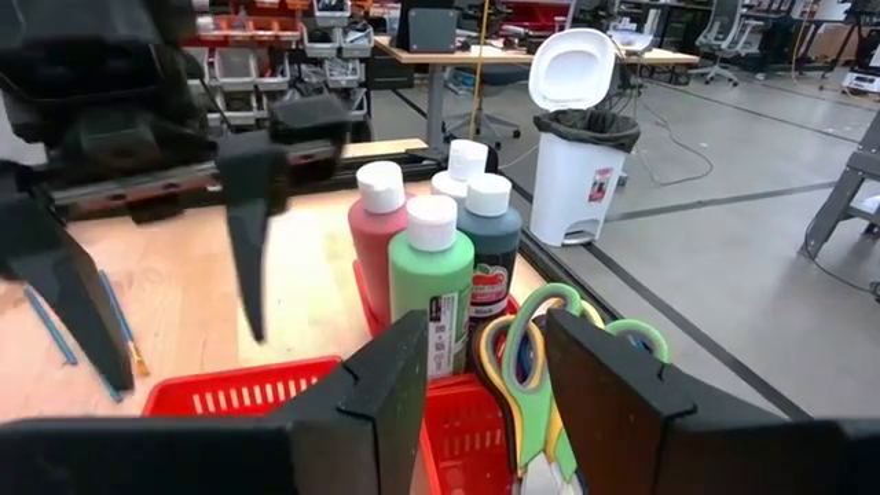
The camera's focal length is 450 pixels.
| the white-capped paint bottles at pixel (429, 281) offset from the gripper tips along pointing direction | 124 mm |
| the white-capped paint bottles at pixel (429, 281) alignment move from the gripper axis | 17 mm left, 44 mm down |
